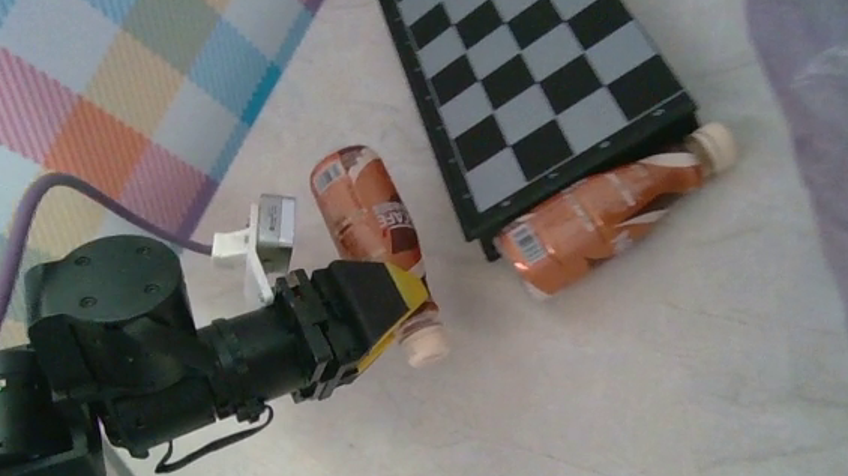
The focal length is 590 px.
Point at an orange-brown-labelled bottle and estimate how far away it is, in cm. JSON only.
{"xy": [592, 221], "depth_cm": 38.3}
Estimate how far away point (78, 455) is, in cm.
28.7
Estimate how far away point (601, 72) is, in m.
0.430
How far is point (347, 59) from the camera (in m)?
0.668
